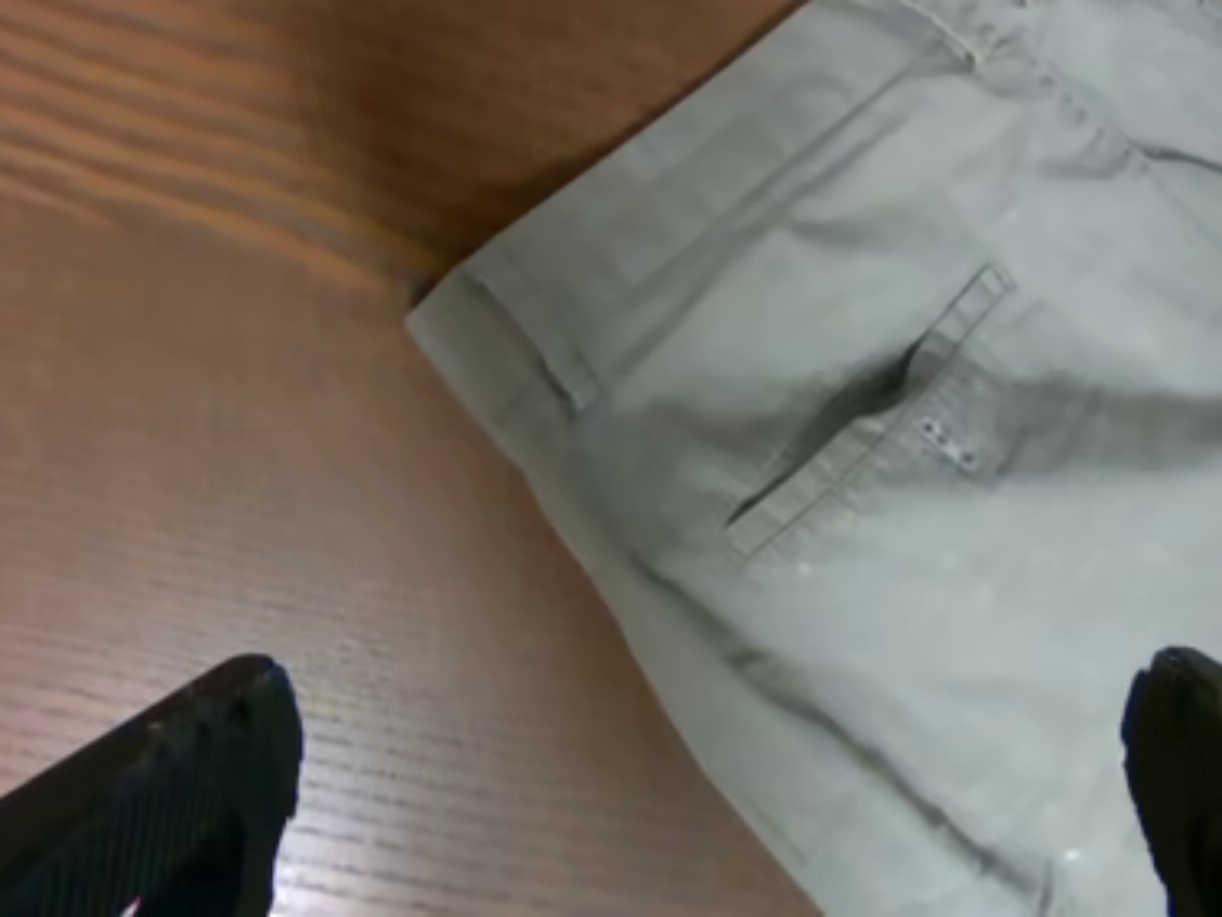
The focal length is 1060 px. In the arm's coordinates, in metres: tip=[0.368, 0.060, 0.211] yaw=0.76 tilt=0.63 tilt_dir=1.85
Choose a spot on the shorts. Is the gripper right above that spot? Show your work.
Shorts: at (1145, 304)
Going straight down, the gripper lands at: (465, 520)
Offset right in the picture ≈ 0.237 m
Offset up in the picture ≈ 0.074 m
Picture right, in the arm's axes = (cos(yaw), sin(yaw)) = (cos(0.76), sin(0.76)) = (0.725, 0.689)
Picture up, in the arm's axes = (-sin(yaw), cos(yaw)) = (-0.689, 0.725)
Move = offset right × picture right + offset up × picture up = 0.237 × (0.725, 0.689) + 0.074 × (-0.689, 0.725) = (0.121, 0.217) m
New position = tip + move = (0.368, 0.060) + (0.121, 0.217) = (0.489, 0.277) m
Length of the move = √(0.121² + 0.217²) = 0.248 m
Lined up (within 0.02 m)? 0.248 ≥ 0.02, so no
